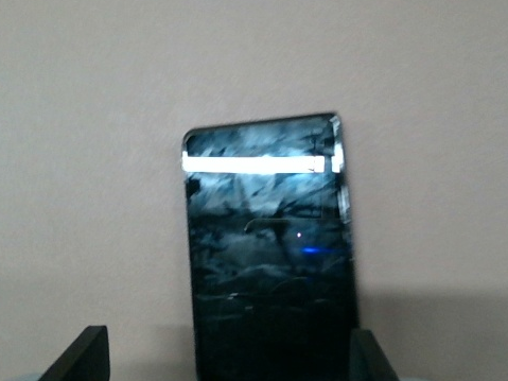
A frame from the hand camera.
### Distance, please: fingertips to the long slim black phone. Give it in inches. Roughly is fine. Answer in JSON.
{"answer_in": 1}

